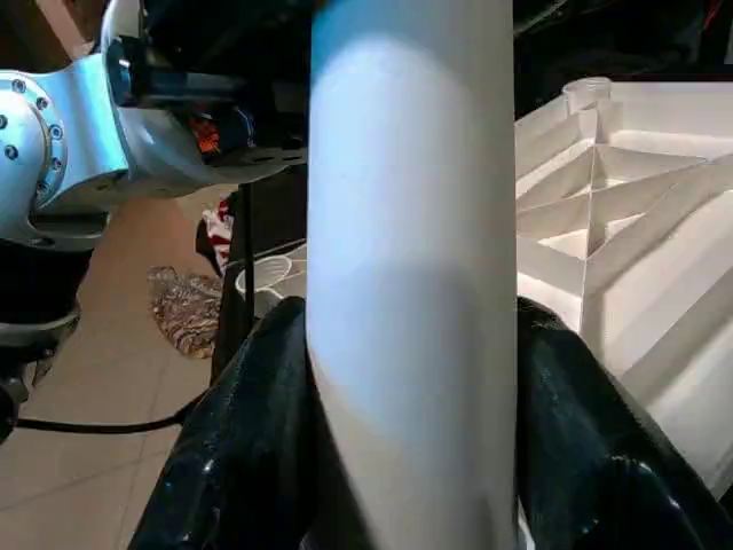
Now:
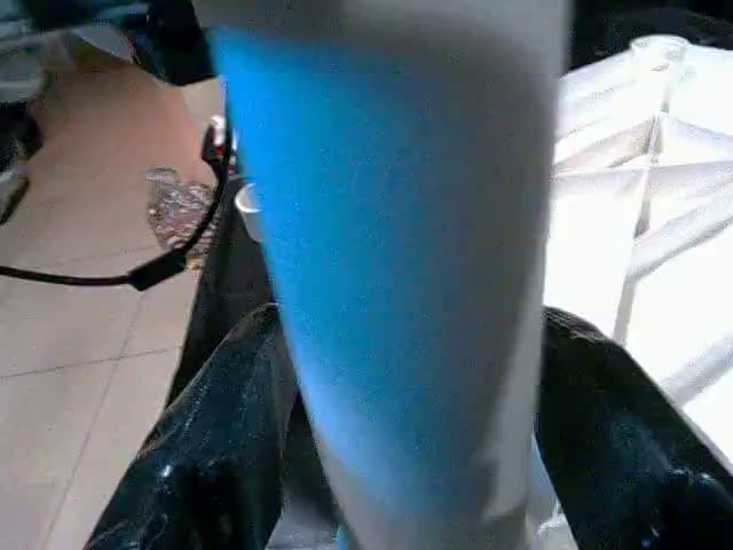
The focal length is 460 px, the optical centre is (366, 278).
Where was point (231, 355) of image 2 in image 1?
on the gripper
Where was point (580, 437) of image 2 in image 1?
on the gripper
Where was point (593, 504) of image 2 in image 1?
on the gripper
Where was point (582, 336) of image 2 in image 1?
on the gripper
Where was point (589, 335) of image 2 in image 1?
on the gripper
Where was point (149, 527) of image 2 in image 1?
on the gripper
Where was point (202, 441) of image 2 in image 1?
on the gripper
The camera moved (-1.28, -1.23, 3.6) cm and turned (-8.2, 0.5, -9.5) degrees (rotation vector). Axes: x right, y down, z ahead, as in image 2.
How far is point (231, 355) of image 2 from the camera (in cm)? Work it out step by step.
In image 1: it moves with the camera, so can't triangulate
Depth by eye ≈ 7.7 cm
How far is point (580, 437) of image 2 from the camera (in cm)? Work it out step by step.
In image 1: it moves with the camera, so can't triangulate
Depth by eye ≈ 7.5 cm
